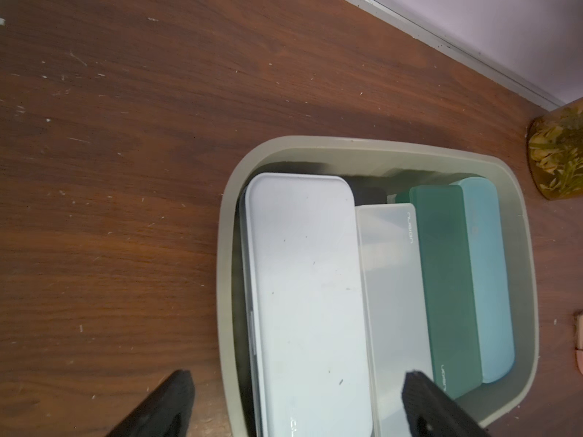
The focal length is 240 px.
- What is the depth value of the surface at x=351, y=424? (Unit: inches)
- It's about 7.2 inches away.
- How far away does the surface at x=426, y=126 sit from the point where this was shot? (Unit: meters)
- Roughly 0.343 meters.
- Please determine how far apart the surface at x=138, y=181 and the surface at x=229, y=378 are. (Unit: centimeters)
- I'd say 15.6 centimeters.
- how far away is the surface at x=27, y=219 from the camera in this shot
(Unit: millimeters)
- I'd say 174 millimeters.
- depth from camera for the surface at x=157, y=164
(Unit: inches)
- I'd say 8.2 inches.
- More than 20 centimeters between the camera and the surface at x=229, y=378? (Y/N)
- N
